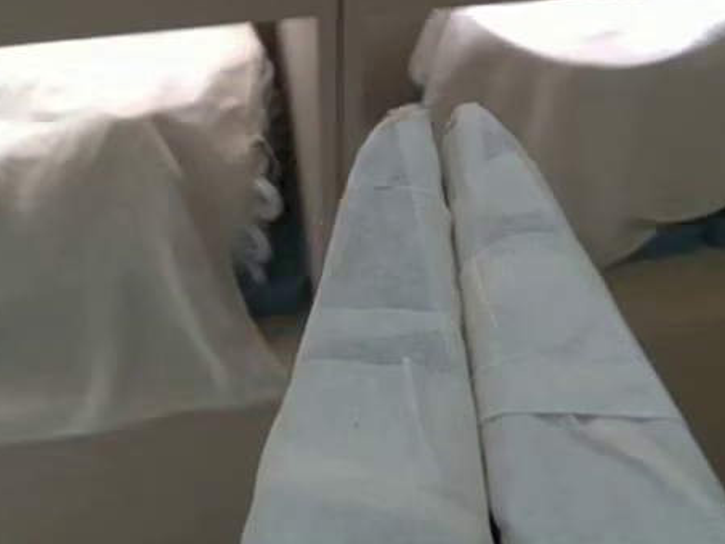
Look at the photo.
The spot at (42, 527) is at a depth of 110.7cm.
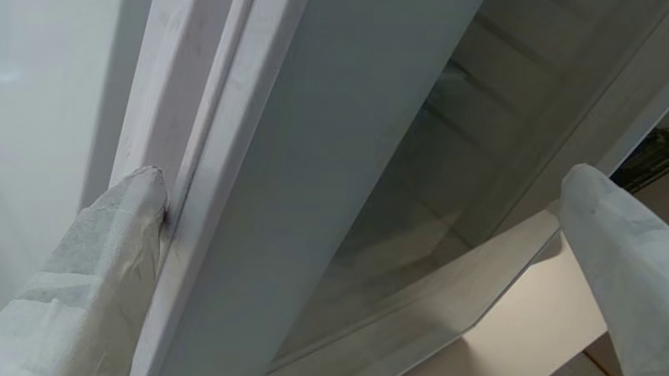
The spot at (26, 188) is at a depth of 22.0cm.
